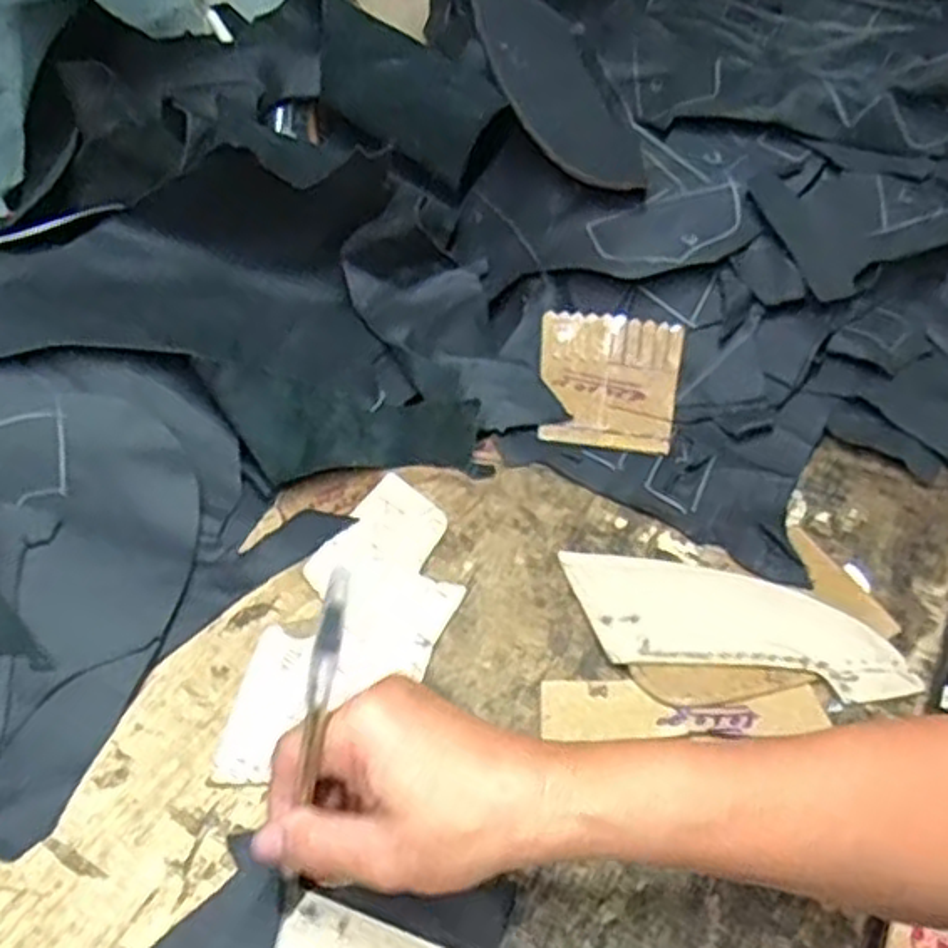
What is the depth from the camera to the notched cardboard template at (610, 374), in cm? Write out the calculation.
Opposite edges: (539, 373), (680, 373)
Physical size across the view ≈ 8.6 cm
Apparent size = 680 − 539 = 141 px
Focal length ≈ 950 px
Distance from the camera = focal length × physical size / apparent size = 950 × 8.6 / 141 = 57.9 cm
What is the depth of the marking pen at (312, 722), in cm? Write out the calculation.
Opposite edges: (340, 567), (285, 916)
Physical size across the view ≈ 12.7 cm
Apparent size = √((340 − 285)² + (916 − 567)²) = 353 px
Distance from the camera = focal length × physical size / apparent size = 950 × 12.7 / 353 = 34.2 cm
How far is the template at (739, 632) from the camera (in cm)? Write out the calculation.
Opposite edges: (577, 602), (904, 657)
Physical size across the view ≈ 16.8 cm
Apparent size = √((904 − 577)² + (657 − 602)²) = 332 px
Distance from the camera = focal length × physical size / apparent size = 950 × 16.8 / 332 = 48.1 cm
